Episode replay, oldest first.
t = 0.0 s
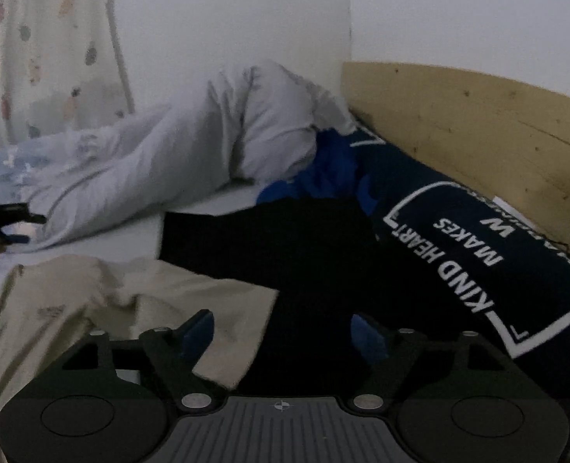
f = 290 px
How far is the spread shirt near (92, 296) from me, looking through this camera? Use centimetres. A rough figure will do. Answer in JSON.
{"answer_cm": 47}

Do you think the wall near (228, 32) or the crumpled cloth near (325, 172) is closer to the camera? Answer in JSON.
{"answer": "crumpled cloth"}

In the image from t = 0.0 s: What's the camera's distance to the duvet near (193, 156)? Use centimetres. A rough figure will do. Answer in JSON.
{"answer_cm": 76}

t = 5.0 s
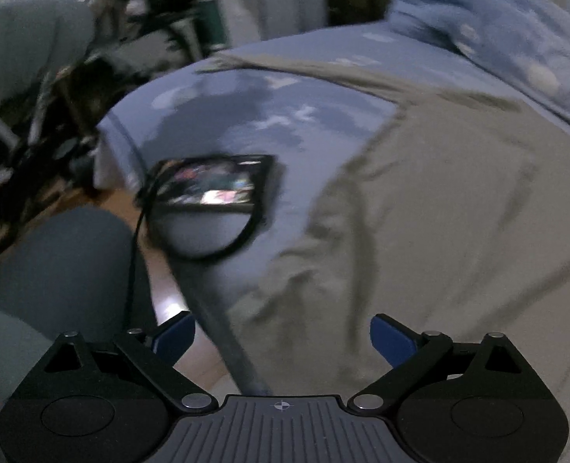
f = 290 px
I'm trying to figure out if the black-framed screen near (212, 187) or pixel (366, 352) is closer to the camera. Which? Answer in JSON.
{"answer": "pixel (366, 352)"}

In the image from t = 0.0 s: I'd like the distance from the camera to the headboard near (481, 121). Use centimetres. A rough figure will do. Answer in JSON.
{"answer_cm": 55}

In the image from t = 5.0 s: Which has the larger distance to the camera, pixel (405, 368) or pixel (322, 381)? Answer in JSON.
{"answer": "pixel (322, 381)"}

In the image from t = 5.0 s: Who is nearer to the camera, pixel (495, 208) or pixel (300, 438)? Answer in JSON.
{"answer": "pixel (300, 438)"}

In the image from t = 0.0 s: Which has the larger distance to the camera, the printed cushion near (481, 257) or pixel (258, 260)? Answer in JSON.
{"answer": "printed cushion near (481, 257)"}

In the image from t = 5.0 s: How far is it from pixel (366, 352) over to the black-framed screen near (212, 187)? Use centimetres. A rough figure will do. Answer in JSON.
{"answer_cm": 24}

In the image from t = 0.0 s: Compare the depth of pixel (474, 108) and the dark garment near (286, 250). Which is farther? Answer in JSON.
{"answer": "pixel (474, 108)"}

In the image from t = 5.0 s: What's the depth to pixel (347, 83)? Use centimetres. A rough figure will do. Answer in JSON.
{"answer_cm": 47}

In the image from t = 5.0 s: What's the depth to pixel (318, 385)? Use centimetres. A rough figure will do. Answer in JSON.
{"answer_cm": 20}

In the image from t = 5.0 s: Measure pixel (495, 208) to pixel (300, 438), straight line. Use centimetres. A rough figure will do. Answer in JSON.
{"answer_cm": 32}

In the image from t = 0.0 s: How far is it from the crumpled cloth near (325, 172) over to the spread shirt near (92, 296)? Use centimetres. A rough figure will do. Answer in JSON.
{"answer_cm": 64}

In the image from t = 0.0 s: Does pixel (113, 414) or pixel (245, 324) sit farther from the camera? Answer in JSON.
{"answer": "pixel (245, 324)"}

